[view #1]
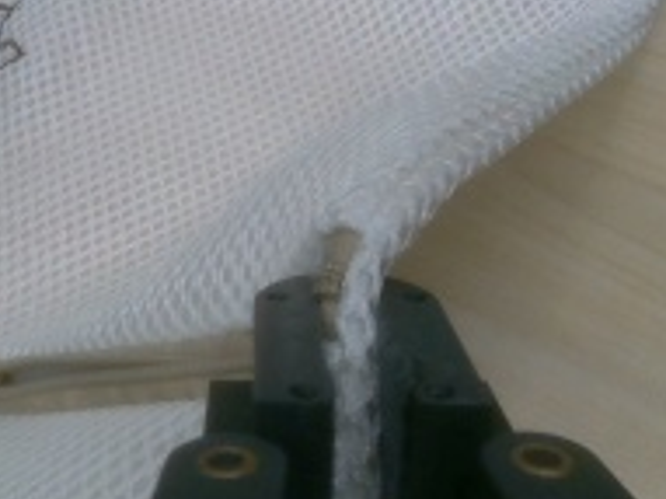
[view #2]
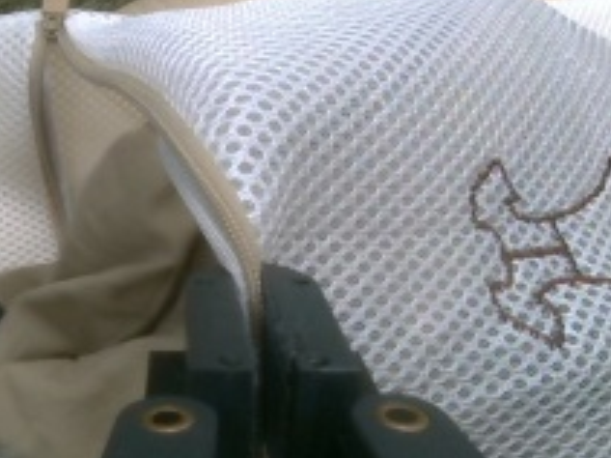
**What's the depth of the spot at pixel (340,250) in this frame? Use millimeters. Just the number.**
143

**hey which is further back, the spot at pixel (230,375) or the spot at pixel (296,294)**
spot at pixel (296,294)

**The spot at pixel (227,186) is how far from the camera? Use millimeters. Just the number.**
116

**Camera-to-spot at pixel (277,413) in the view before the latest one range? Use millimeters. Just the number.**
79

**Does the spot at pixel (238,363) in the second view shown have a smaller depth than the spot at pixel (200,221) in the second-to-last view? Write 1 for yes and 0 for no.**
1

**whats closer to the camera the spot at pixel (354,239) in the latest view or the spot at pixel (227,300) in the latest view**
spot at pixel (227,300) in the latest view

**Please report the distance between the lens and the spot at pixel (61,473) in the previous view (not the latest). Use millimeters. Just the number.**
151

